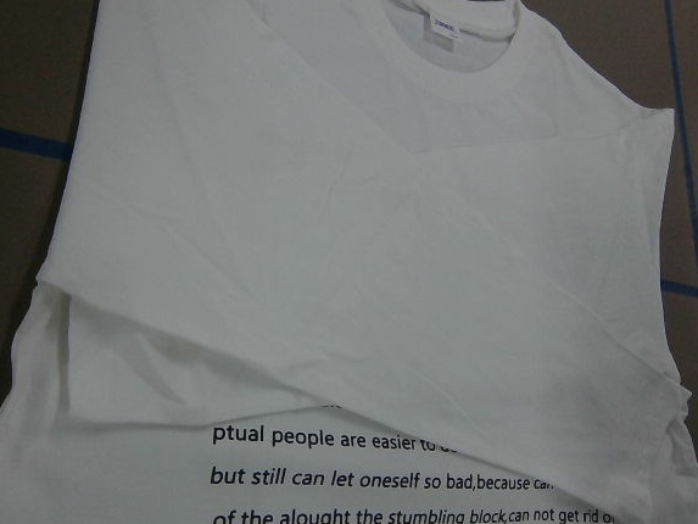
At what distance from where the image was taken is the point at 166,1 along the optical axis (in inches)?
13.65

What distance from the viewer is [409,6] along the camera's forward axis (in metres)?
0.449

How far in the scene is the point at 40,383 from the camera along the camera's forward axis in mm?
267

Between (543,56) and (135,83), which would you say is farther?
(543,56)

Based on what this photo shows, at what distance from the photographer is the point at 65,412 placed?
27.0 centimetres

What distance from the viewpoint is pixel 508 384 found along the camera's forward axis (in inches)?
16.05

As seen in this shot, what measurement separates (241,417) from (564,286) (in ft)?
0.921

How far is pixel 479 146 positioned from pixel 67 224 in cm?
30.4

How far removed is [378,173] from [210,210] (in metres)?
0.125

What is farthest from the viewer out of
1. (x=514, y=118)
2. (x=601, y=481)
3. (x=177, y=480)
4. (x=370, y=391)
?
(x=514, y=118)

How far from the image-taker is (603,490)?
16.72 inches

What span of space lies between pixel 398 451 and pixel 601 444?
0.182 metres

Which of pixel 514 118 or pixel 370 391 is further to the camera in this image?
pixel 514 118

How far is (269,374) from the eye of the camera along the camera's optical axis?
1.063 ft

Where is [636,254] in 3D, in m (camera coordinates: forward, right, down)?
(0.504, 0.253, -0.007)

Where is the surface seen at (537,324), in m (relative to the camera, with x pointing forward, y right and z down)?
(0.434, 0.143, 0.048)

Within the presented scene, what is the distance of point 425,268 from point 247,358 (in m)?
0.144

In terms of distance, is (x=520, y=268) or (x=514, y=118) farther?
(x=514, y=118)

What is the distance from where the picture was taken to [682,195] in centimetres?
57.8

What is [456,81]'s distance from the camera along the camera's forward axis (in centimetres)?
45.6

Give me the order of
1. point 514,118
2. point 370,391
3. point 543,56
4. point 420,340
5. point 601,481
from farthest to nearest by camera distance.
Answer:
point 543,56 > point 514,118 > point 601,481 > point 420,340 > point 370,391

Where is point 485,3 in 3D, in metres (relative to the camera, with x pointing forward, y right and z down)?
(0.493, 0.118, -0.223)

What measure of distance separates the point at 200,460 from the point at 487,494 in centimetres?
19.5
